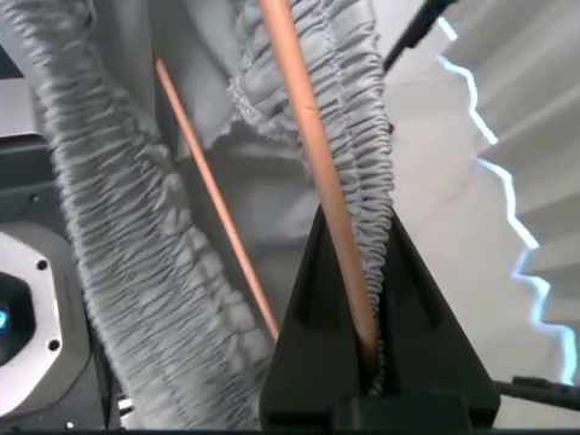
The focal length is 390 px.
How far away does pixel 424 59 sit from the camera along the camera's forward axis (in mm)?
1391

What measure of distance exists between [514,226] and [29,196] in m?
1.378

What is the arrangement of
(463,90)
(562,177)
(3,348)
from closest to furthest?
(3,348), (562,177), (463,90)

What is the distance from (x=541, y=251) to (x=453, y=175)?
378mm

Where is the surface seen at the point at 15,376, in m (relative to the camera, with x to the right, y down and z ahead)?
(-0.193, 0.112, 0.286)

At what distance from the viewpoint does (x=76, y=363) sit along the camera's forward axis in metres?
0.302

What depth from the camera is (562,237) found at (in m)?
1.154

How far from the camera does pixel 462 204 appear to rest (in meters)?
1.275

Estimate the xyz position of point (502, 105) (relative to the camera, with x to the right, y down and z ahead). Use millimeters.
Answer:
(727, -385, 1282)

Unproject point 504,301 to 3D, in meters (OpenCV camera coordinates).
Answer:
(0.698, 0.273, 1.216)

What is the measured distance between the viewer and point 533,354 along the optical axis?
118.5 cm

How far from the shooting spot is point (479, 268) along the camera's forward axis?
4.028 ft

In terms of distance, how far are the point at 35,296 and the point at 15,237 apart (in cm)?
4.9

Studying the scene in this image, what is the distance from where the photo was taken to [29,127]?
316 mm

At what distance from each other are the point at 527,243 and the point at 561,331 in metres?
0.302

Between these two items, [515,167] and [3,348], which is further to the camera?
[515,167]

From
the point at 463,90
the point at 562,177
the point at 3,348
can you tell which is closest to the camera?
the point at 3,348

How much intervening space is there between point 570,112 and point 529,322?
2.178 ft

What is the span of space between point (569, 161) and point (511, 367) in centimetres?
65.6

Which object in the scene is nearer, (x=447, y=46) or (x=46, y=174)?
(x=46, y=174)

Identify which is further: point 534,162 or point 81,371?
point 534,162

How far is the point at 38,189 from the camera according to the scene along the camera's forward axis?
0.335 metres

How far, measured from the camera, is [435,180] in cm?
127.6
